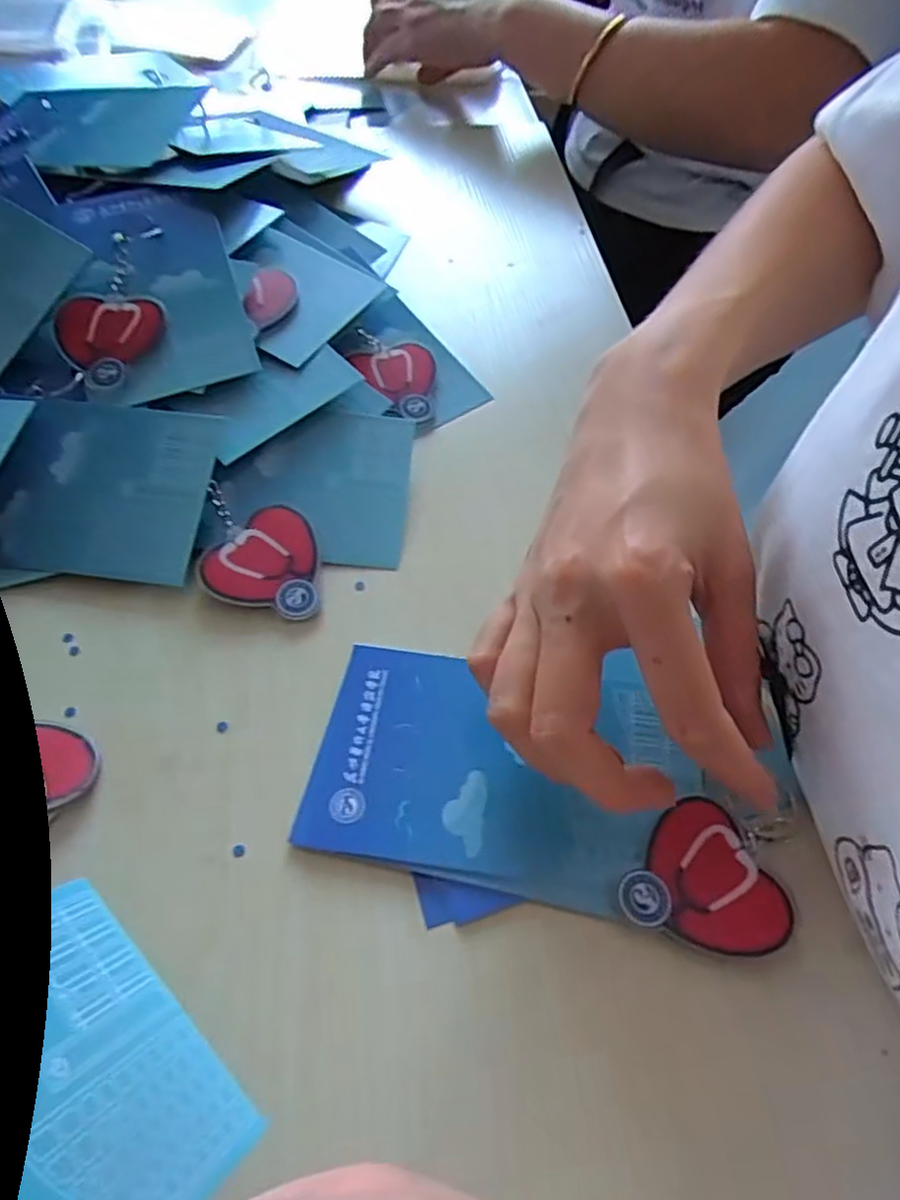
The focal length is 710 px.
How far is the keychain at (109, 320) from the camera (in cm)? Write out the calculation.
Edge pixels: (132, 240), (55, 340)
True size ~ 6.0 cm
Size in pixels = sqrt((132 - 55)**2 + (340 - 240)**2) = 126 px
Depth = focal length * true size / size in pixels = 710 * 6.0 / 126 = 33.8 cm
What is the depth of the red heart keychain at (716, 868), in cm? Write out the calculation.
Edge pixels: (617, 899), (790, 899)
True size ~ 5.7 cm
Size in pixels = 790 - 617 = 173 px
Depth = focal length * true size / size in pixels = 710 * 5.7 / 173 = 23.4 cm
